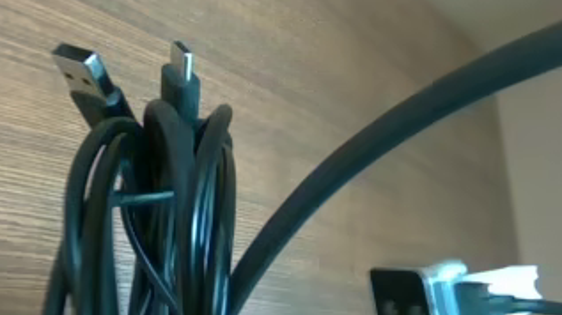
Comparing how far the point at (359, 241) and the point at (495, 20) are from the camera, the nearer is the point at (359, 241).
The distance between the lens and the point at (64, 174) is thirty-one centimetres.
The distance between the lens and the point at (520, 9) is eighty-five centimetres.
